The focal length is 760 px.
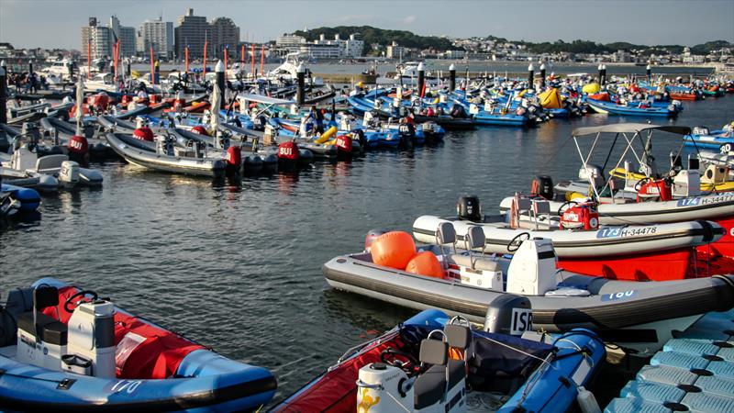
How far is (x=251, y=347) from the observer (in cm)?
1259

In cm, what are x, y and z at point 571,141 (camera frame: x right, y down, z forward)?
(1181, -374, 4375)

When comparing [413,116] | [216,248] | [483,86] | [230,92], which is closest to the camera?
[216,248]

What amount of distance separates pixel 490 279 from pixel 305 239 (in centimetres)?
795

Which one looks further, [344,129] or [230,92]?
[230,92]

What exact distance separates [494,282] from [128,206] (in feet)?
48.9

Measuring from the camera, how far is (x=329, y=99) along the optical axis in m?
65.8

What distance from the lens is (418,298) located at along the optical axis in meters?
13.1

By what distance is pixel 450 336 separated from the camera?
27.0ft

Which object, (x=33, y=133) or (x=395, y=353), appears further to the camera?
(x=33, y=133)

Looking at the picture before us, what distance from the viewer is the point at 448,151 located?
128ft

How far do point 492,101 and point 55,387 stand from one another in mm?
51264

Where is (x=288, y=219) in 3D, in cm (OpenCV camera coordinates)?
(-230, 39, 2220)

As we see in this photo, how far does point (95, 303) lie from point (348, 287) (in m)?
6.27

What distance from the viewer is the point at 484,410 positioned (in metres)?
8.72

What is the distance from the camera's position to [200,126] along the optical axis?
1490 inches

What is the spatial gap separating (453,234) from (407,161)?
2133cm

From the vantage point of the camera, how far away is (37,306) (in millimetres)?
9523

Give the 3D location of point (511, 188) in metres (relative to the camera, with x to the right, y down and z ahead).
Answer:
(5.39, -0.67, 28.19)

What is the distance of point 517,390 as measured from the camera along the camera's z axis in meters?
8.73

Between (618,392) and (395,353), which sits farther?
(618,392)

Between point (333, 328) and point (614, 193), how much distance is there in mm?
10021

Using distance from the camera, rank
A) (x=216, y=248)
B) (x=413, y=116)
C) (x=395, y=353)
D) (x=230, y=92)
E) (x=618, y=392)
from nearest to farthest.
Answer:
(x=395, y=353) → (x=618, y=392) → (x=216, y=248) → (x=413, y=116) → (x=230, y=92)
